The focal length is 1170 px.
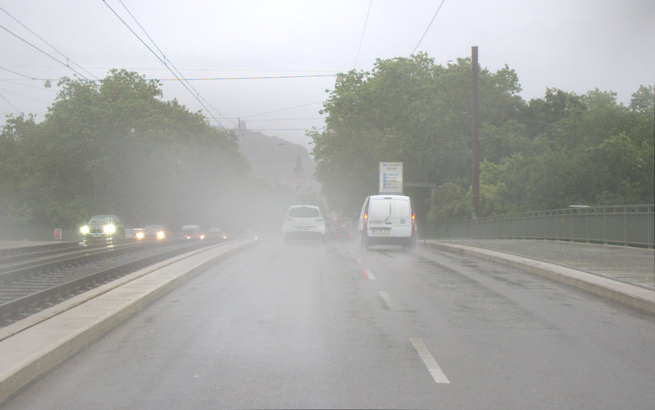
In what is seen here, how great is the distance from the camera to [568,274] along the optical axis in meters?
21.1

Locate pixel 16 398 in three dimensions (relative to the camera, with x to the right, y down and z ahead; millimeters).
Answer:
(-2246, 1426, 8510)

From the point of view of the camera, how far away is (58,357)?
981 centimetres

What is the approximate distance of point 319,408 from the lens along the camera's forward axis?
8.31m

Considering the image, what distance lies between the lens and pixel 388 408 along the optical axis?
831 centimetres

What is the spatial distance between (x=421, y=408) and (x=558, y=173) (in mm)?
69210

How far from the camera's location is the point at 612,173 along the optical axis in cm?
7450

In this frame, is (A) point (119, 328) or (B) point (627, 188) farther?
(B) point (627, 188)

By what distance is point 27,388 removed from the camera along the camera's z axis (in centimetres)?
879

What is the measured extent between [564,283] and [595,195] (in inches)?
2277

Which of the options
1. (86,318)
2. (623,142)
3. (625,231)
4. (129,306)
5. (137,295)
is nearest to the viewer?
(86,318)

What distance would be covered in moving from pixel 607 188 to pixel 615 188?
212cm

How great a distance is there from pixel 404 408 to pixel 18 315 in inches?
271

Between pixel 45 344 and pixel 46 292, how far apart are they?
7.57 metres

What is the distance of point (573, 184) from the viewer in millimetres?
74407

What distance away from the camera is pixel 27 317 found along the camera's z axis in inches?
538

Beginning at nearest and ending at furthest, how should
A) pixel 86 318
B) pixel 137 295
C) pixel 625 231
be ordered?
1. pixel 86 318
2. pixel 137 295
3. pixel 625 231

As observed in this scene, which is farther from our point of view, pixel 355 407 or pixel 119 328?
pixel 119 328

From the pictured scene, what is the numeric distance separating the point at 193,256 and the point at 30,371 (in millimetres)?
17738

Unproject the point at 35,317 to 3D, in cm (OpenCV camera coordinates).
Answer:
(-344, 138, 1390)

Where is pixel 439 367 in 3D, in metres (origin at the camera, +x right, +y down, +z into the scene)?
(1.01, 1.47, 10.34)

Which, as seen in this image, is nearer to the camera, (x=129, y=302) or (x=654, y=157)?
(x=129, y=302)

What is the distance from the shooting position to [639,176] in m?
78.5
